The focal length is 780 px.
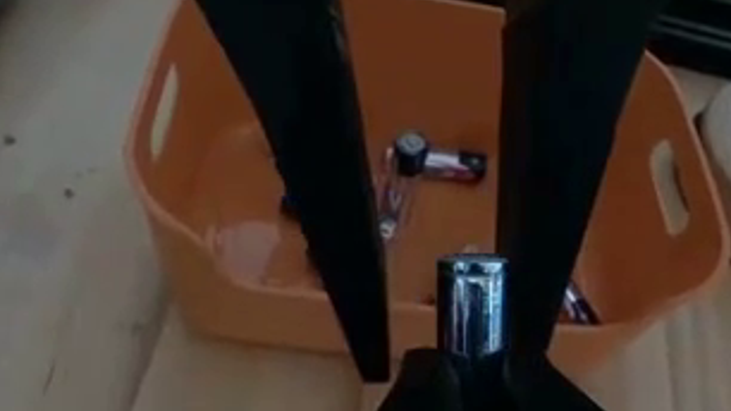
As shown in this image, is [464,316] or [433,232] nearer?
[464,316]

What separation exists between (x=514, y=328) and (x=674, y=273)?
0.20 meters

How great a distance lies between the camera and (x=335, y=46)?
0.10 metres

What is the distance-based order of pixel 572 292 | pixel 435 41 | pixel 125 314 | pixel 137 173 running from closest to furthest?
pixel 137 173, pixel 125 314, pixel 572 292, pixel 435 41

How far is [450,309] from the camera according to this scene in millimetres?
104

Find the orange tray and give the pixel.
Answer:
[211, 244]

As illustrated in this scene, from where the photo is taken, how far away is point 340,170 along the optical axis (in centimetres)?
10.1

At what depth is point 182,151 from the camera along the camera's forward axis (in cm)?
31.1

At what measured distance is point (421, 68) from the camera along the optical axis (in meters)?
0.35

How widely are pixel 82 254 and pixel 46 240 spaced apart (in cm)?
1.6

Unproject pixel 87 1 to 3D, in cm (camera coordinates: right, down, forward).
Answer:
(-14.7, -10.7, 41.8)

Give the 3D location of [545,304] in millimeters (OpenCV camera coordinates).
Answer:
(25, 14, 106)

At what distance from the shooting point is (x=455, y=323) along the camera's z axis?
104 millimetres

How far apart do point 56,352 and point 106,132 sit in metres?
0.12

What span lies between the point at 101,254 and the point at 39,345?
0.05 m

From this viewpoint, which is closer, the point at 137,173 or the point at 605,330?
the point at 137,173

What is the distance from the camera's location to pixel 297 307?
0.26 metres

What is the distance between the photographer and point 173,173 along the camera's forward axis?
0.30m
